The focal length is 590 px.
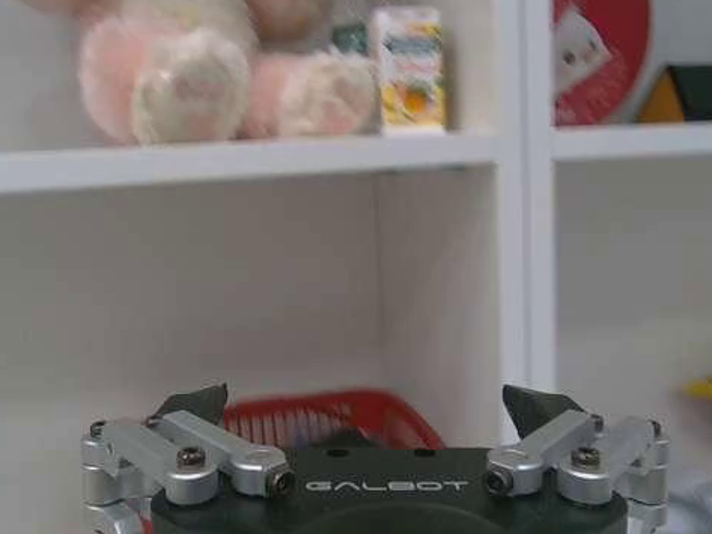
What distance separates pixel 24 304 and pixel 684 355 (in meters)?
0.713

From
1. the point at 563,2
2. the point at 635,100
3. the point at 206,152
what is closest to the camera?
the point at 206,152

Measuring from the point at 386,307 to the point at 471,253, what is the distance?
19.8 centimetres

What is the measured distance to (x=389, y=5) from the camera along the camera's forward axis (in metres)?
0.416

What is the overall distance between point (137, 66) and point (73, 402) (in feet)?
1.151

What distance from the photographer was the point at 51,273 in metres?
0.507

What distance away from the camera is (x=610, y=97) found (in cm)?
54.8

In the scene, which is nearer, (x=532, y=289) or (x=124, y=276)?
(x=532, y=289)

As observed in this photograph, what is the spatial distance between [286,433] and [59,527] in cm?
22.6

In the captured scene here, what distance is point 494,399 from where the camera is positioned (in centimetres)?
38.2

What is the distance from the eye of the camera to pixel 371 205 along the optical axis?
57.9 cm

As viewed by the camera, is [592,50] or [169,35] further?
[592,50]

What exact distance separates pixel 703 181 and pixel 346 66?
51.8cm

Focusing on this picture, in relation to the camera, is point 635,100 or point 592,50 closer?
point 592,50

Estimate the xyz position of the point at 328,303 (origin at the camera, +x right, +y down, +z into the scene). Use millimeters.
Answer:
(-27, 36, 580)

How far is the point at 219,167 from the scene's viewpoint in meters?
0.300

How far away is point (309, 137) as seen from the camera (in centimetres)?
35.9

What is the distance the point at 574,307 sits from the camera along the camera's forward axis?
0.659 m

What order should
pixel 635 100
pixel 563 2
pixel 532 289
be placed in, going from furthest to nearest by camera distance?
pixel 635 100 > pixel 563 2 > pixel 532 289

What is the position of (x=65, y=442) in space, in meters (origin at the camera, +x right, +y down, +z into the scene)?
(-0.265, 0.161, 0.528)

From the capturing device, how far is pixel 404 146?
0.329 m

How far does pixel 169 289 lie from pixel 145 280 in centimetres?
2.3

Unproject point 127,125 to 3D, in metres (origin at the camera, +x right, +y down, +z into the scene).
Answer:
(-0.125, -0.077, 0.316)
